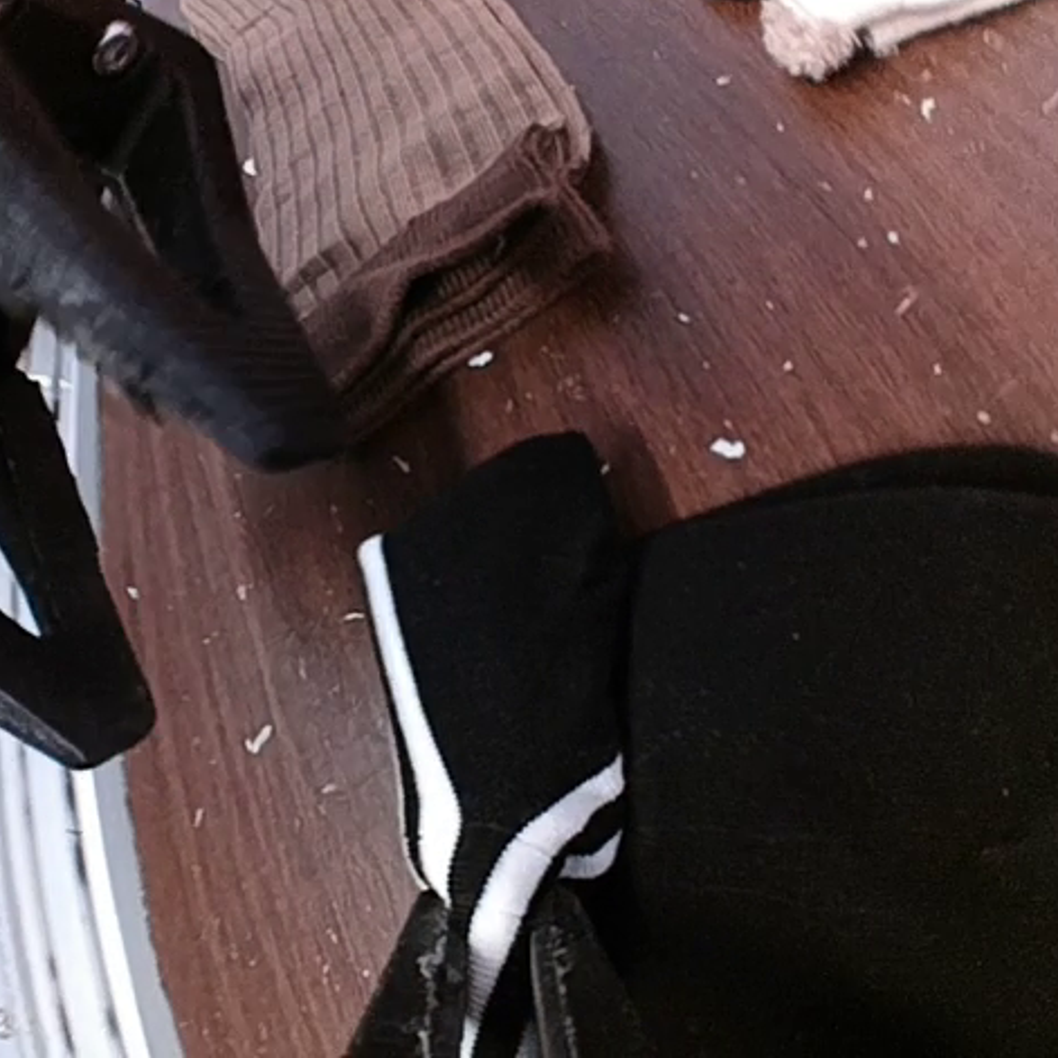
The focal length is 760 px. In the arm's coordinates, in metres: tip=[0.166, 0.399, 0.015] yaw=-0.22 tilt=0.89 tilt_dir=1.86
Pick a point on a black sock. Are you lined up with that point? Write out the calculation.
Black sock: at (883, 722)
Going straight down, the gripper lands at: (539, 909)
Gap right in the picture ~ 0.050 m
Gap up in the picture ~ 0.023 m
Picture right, in the arm's axes = (cos(yaw), sin(yaw)) = (cos(-0.22), sin(-0.22)) = (0.976, -0.218)
Picture up, in the arm's axes = (-sin(yaw), cos(yaw)) = (0.218, 0.976)
Move = gap right * picture right + gap up * picture up = 0.050 * (0.976, -0.218) + 0.023 * (0.218, 0.976) = (0.054, 0.012) m
Goal = tip + move = (0.166, 0.399) + (0.054, 0.012) = (0.220, 0.411) m
Length of the move = sqrt(0.054**2 + 0.012**2) = 0.055 m
Lined up (within 0.02 m)? 0.055 >= 0.02, so no
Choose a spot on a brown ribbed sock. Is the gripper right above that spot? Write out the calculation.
Brown ribbed sock: at (412, 183)
Going straight down, the gripper lands at: (539, 909)
Gap right in the picture ~ -0.020 m
Gap up in the picture ~ 0.135 m
Picture right, in the arm's axes = (cos(yaw), sin(yaw)) = (cos(-0.22), sin(-0.22)) = (0.976, -0.218)
Picture up, in the arm's axes = (-sin(yaw), cos(yaw)) = (0.218, 0.976)
Move = gap right * picture right + gap up * picture up = -0.020 * (0.976, -0.218) + 0.135 * (0.218, 0.976) = (0.010, 0.136) m
Goal = tip + move = (0.166, 0.399) + (0.010, 0.136) = (0.176, 0.535) m
Length of the move = sqrt(0.010**2 + 0.136**2) = 0.136 m
Lined up (within 0.02 m)? 0.136 >= 0.02, so no
